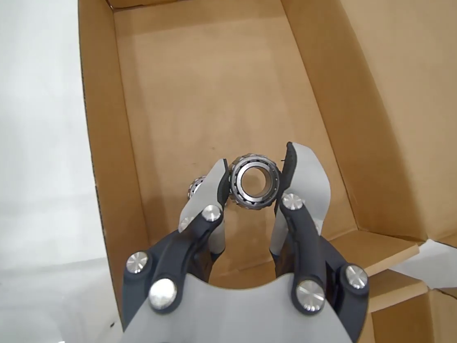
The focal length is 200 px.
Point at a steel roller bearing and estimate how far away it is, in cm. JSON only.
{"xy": [254, 201], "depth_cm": 12.1}
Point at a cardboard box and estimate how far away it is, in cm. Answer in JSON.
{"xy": [378, 61], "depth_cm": 15.3}
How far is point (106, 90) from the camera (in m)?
0.16
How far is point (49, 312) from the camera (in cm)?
15.5
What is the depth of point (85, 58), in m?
0.14
